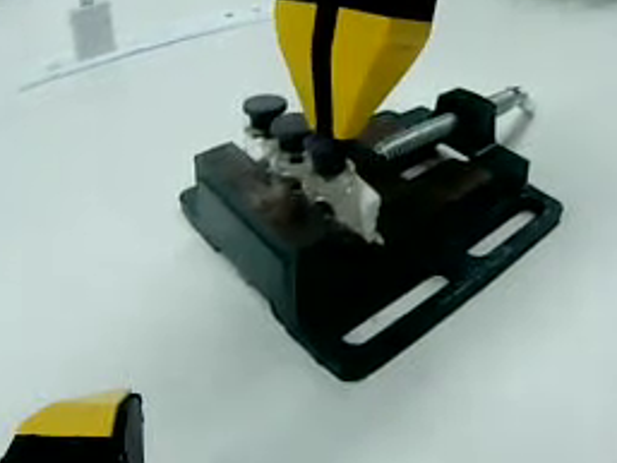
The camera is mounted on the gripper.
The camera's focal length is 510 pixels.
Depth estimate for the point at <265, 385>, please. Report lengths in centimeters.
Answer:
~17.7 cm.
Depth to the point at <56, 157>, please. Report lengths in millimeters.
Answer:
~304 mm.
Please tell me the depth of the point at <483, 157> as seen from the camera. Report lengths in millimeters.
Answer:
~245 mm.
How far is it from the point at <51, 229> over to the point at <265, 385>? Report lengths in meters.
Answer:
~0.151 m.
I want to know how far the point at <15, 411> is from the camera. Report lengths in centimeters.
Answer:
~16.4 cm.
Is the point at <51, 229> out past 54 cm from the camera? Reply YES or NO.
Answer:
NO.
